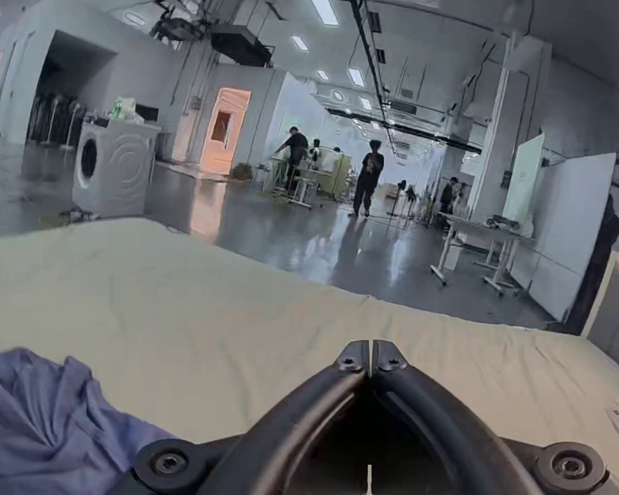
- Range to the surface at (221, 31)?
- Its depth is about 534.2 cm.
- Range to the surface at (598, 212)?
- Its depth is about 171.9 cm.
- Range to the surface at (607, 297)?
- Its depth is about 70.4 cm.
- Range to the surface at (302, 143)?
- Its depth is about 641.3 cm.
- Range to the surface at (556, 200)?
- Its depth is about 260.8 cm.
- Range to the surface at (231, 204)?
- Its depth is about 448.9 cm.
